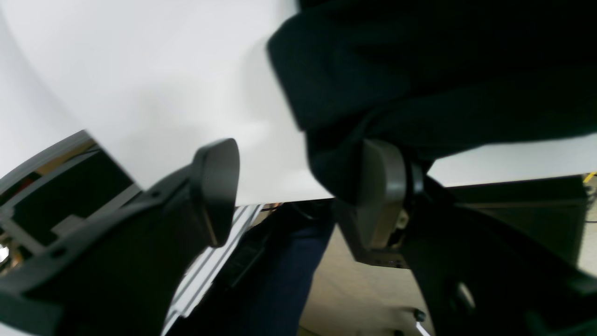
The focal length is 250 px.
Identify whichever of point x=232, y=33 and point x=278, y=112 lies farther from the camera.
Point x=278, y=112.
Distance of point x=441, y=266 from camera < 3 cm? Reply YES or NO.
NO.
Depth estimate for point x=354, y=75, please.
Approx. 12.8 cm.
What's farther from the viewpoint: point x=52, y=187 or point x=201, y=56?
Point x=52, y=187.
